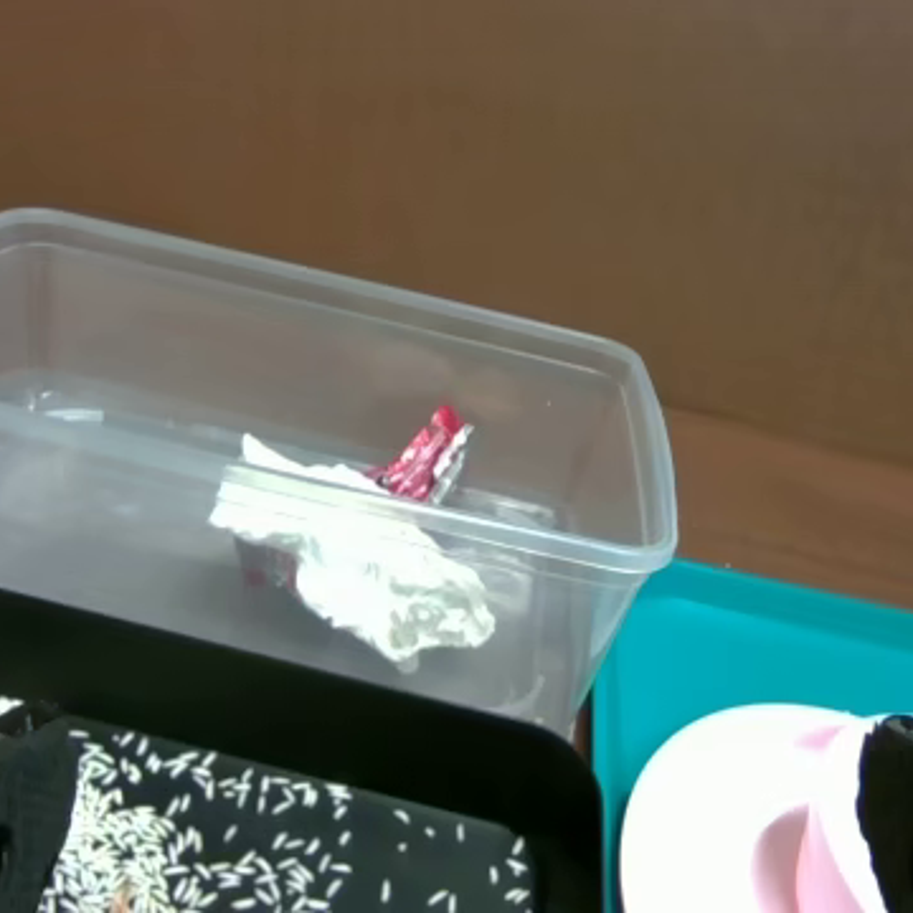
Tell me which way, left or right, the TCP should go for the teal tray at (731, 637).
right

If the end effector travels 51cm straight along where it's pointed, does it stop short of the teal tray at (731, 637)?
no

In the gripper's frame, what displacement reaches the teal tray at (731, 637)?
12.4cm to the right, 17.8cm down, 24.5cm forward

